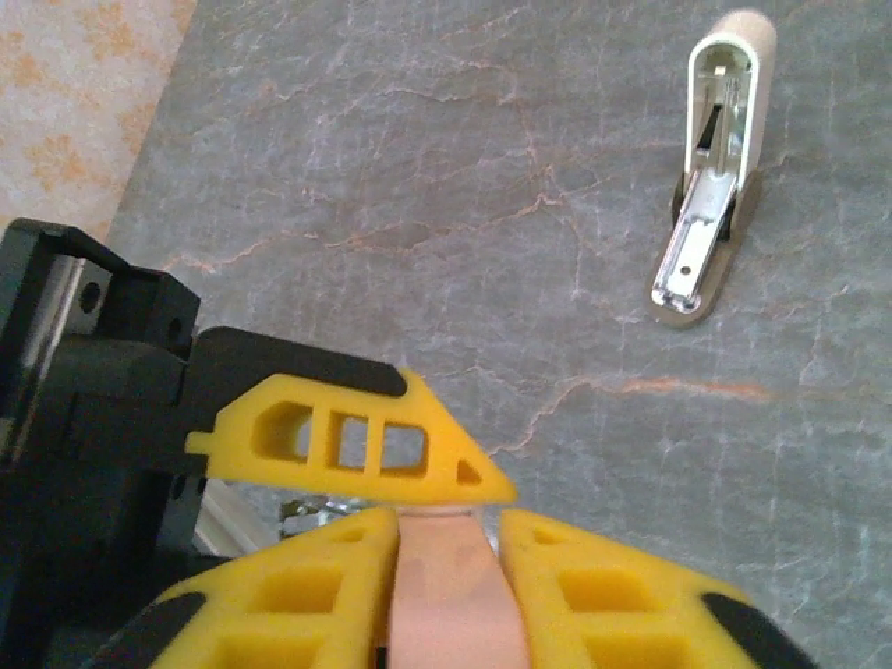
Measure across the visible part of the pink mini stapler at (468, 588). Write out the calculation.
Physical size ~ 1.4 cm
Edges: (395, 588), (509, 588)
Apparent size = 509 - 395 = 114 px
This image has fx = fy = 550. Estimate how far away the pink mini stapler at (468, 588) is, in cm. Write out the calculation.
Distance = focal length * physical size / apparent size = 550 * 1.4 / 114 = 6.8 cm
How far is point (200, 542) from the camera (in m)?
0.370
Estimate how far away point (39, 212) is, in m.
0.554
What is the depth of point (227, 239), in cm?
41.9
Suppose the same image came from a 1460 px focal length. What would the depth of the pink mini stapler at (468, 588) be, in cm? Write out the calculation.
Distance = focal length * physical size / apparent size = 1460 * 1.4 / 114 = 17.9 cm
